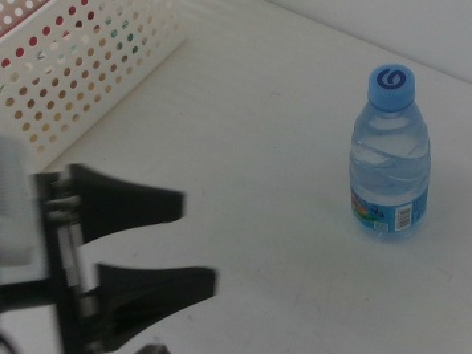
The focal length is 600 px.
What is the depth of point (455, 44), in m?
0.606
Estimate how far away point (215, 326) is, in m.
0.490
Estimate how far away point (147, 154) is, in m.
0.592
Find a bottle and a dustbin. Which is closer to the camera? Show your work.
Bottle: pixel (391, 159), depth ≈ 43.0 cm
Dustbin: pixel (60, 72), depth ≈ 54.1 cm
Depths: 43.0 < 54.1
Closer: bottle
